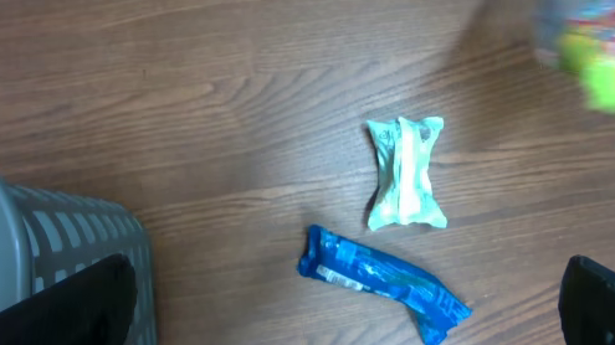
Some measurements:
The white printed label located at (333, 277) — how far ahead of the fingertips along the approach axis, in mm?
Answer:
227
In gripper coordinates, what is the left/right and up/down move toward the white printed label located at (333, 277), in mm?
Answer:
left by 9; down by 232
